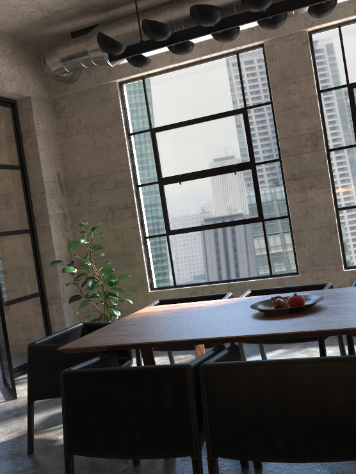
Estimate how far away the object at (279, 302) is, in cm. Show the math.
Opposite edges: (272, 303), (288, 303)
Physical span ≈ 9.9 cm
Span in the image = 288 - 272 = 16 px
Focal length ≈ 570 px
Depth = focal length · physical span / span in the image = 570 · 9.9 / 16 = 352.7 cm
